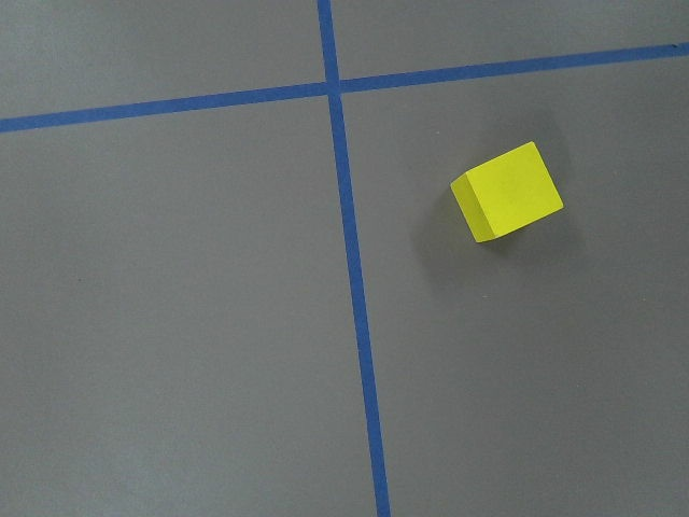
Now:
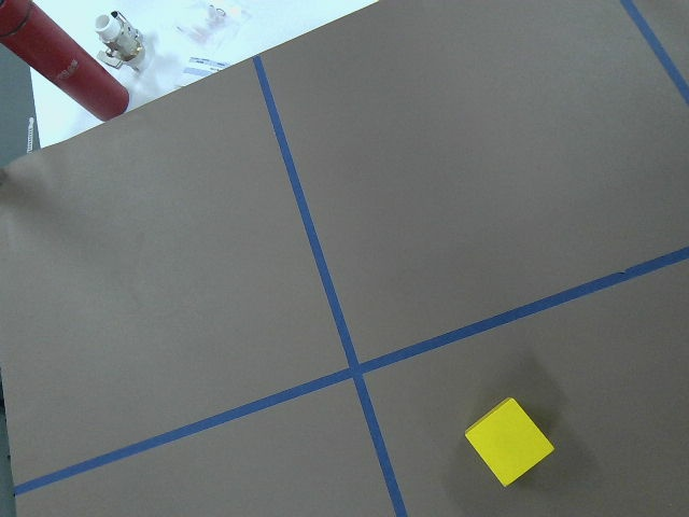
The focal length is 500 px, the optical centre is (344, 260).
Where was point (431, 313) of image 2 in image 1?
[442, 37]
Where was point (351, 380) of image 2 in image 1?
[325, 97]
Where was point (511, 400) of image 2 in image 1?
[530, 143]
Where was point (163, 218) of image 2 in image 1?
out of view
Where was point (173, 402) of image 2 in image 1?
[71, 78]
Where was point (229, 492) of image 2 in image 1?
[138, 205]
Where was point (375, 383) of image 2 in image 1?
[353, 106]
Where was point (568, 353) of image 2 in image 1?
[589, 120]
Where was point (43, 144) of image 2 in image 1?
out of view
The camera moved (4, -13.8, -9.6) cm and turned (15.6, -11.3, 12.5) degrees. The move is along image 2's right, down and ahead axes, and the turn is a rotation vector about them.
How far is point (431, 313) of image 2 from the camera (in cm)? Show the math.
Match in image 1: (442, 37)
Lens distortion: small
Corrected for the turn = (442, 37) rotated by (-15.6, 11.3, -12.5) degrees = (501, 153)
Shift in y = 153 - 313 = -160 px
Pixels from centre = 153 - 260 = -107 px
Depth = (focal length * move down - pixels from centre * move ahead) / shift = (500 * (-13.8) - (-107) * (-9.6)) / (-160) = (-6900 - 1027.2) / (-160) = -7927.2 / (-160) = 49.5 cm
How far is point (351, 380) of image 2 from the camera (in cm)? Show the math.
Match in image 1: (325, 97)
Lens distortion: small
Corrected for the turn = (325, 97) rotated by (-15.6, 11.3, -12.5) degrees = (404, 234)
Shift in y = 234 - 380 = -146 px
Pixels from centre = 234 - 260 = -26 px
Depth = (focal length * move down - pixels from centre * move ahead) / shift = (500 * (-13.8) - (-26) * (-9.6)) / (-146) = (-6900 - 249.6) / (-146) = -7149.6 / (-146) = 49.0 cm
